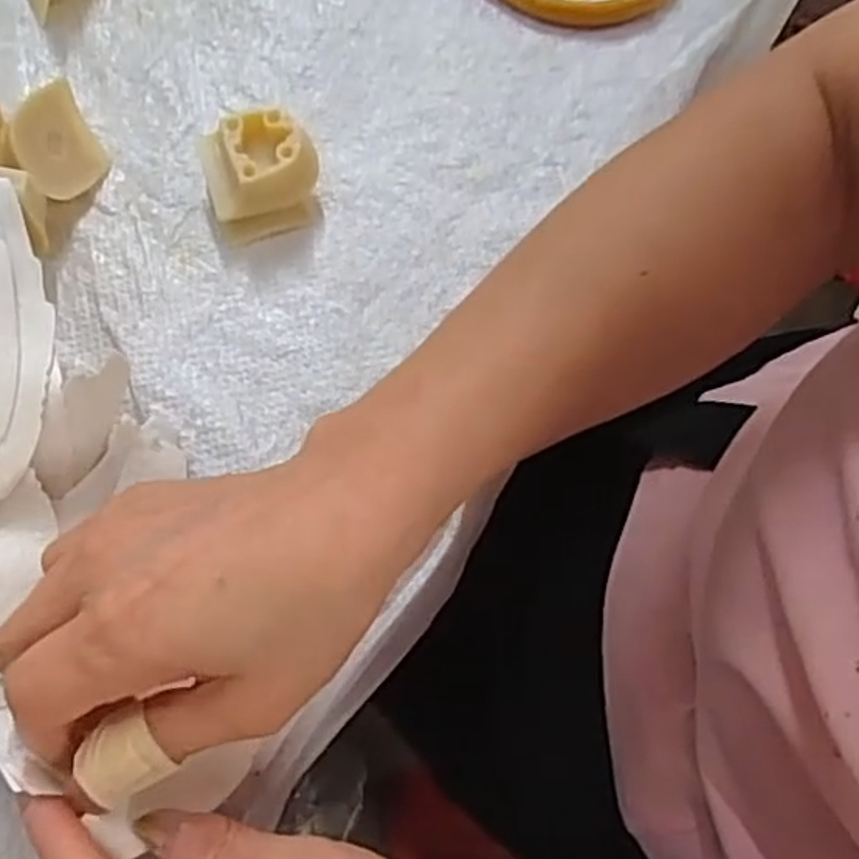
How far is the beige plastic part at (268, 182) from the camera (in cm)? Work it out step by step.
Opposite edges: (260, 108), (260, 239)
True size ≈ 5.3 cm
Apparent size = 239 - 108 = 131 px
Focal length ≈ 910 px
Depth = focal length · true size / apparent size = 910 · 5.3 / 131 = 36.8 cm
